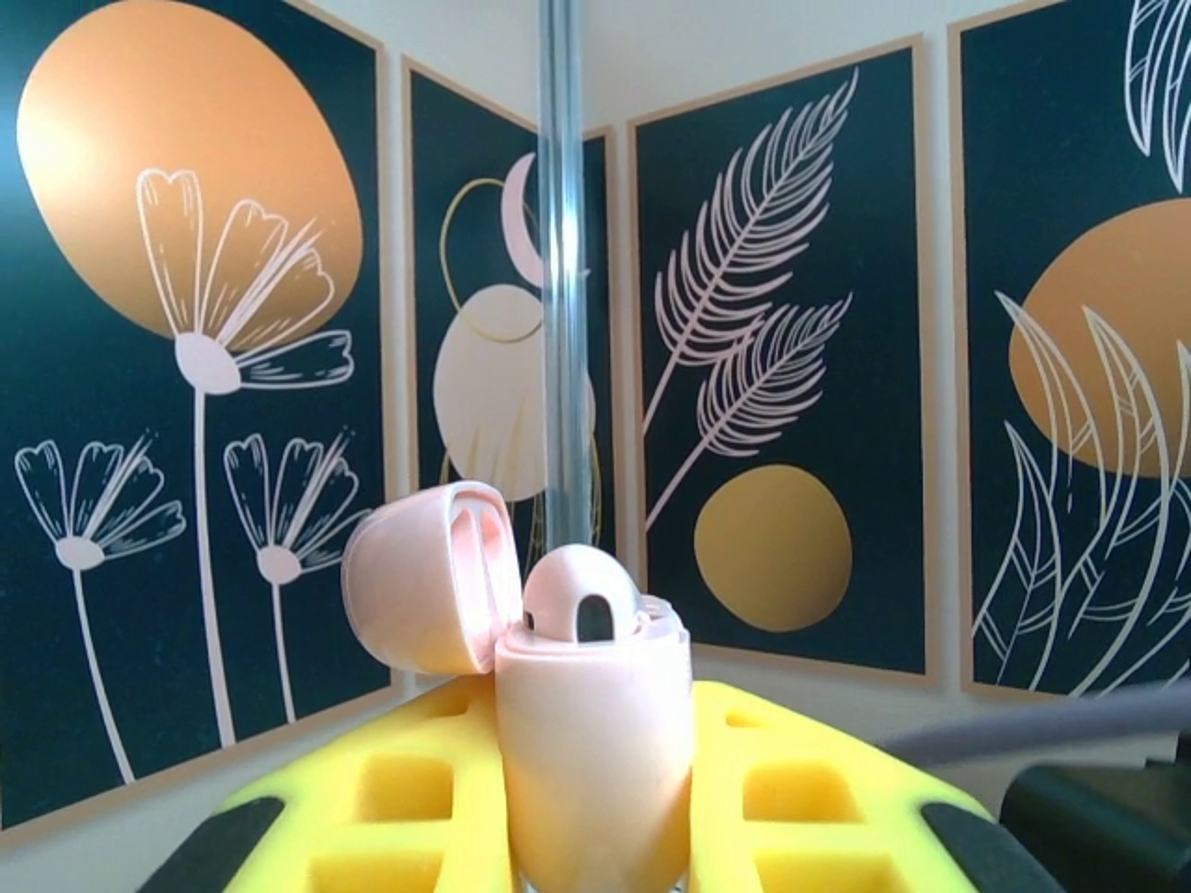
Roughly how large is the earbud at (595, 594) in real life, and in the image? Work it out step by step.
True size ~ 1.2 cm
Edge pixels: (525, 594), (639, 594)
Size in the image = 639 - 525 = 114 px
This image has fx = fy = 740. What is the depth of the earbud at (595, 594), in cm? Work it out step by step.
Depth = focal length * true size / size in the image = 740 * 1.2 / 114 = 7.8 cm
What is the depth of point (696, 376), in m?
0.84
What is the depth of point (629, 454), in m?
0.89
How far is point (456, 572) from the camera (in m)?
0.07
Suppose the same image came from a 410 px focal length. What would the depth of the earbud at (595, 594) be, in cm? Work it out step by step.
Depth = focal length * true size / size in the image = 410 * 1.2 / 114 = 4.3 cm
